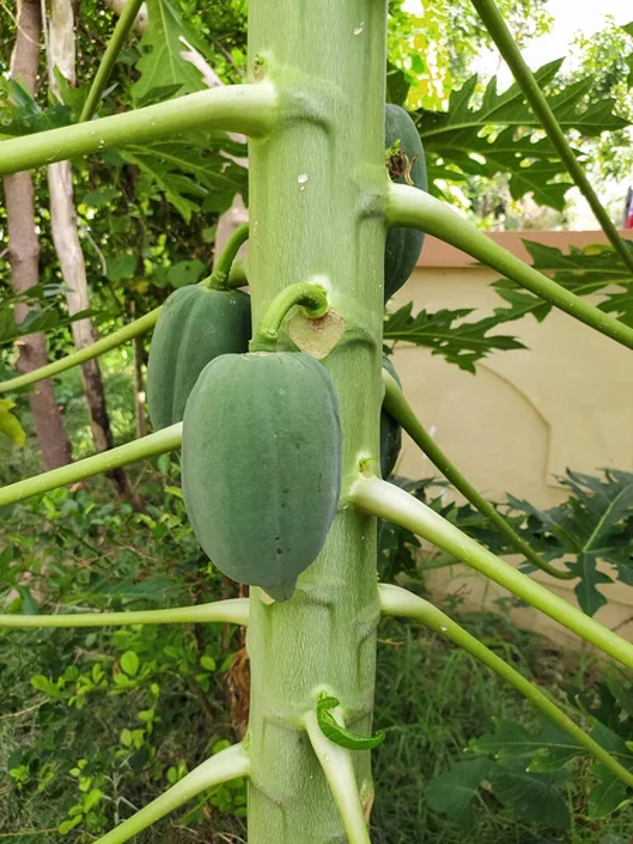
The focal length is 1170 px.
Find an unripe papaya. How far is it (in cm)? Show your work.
Pixel: (263, 464)
Edge pixels: (263, 352), (263, 588)
Apparent span = 588 − 352 = 236 px
Actual span ≈ 16.0 cm
Distance from the camera = focal length × actual span ÷ apparent span = 1170 × 16.0 ÷ 236 = 79.3 cm
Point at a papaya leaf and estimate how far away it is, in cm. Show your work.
Pixel: (450, 334)
Edge pixels: (384, 324), (523, 346)
Apparent span = √((523 − 384)² + (346 − 324)²) = 141 px
Actual span ≈ 17.8 cm
Distance from the camera = focal length × actual span ÷ apparent span = 1170 × 17.8 ÷ 141 = 147.7 cm
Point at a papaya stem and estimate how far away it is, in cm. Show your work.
Pixel: (456, 476)
Edge pixels: (383, 370), (559, 578)
Apparent span = √((559 − 383)² + (578 − 370)²) = 272 px
Actual span ≈ 23.8 cm
Distance from the camera = focal length × actual span ÷ apparent span = 1170 × 23.8 ÷ 272 = 102.4 cm
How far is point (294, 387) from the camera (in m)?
0.79
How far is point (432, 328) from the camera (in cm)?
147.1
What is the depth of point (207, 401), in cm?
79.4
